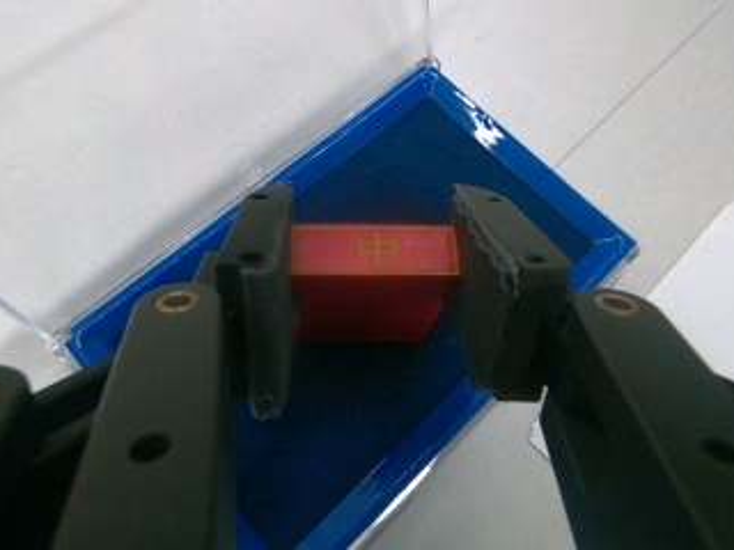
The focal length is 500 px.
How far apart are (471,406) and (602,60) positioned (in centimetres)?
14.1

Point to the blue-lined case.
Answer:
(537, 216)

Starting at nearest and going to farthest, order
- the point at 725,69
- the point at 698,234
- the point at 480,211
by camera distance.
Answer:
the point at 480,211 → the point at 698,234 → the point at 725,69

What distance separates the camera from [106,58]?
0.543 feet

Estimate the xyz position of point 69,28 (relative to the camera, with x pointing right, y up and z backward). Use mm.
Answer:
(-105, 87, -168)

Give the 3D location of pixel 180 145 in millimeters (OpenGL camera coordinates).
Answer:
(-61, 42, -157)

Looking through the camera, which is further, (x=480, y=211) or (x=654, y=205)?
(x=654, y=205)

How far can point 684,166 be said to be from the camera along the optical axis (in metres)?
0.174

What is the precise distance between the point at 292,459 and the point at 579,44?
0.578 ft

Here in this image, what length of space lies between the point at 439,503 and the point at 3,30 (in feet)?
0.682

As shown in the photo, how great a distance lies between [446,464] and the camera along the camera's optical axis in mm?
133

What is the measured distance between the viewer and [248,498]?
0.112 metres

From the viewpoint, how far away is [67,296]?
0.137 meters

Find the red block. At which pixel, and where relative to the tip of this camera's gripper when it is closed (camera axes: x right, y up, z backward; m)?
[375,280], offset (0.003, -0.006, 0.007)

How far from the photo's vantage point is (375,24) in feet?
0.598

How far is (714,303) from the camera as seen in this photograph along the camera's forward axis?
15.7 centimetres

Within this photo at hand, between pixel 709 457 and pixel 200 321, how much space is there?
0.207ft

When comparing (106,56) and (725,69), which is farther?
(725,69)

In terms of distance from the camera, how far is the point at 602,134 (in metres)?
0.175
